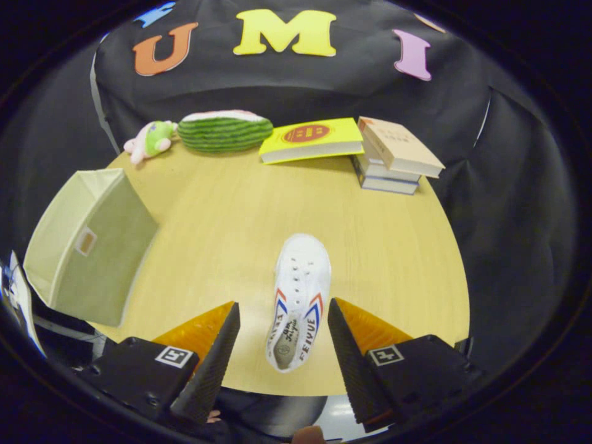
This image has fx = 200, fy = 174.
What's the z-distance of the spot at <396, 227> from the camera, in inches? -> 15.3 in.
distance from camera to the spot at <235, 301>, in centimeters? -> 27.1 cm.
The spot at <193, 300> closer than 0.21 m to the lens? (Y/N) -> N.
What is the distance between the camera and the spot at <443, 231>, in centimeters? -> 38.5 cm.
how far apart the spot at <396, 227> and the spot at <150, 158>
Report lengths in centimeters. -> 80.4 cm.
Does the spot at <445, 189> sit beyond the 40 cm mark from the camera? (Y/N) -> Y.
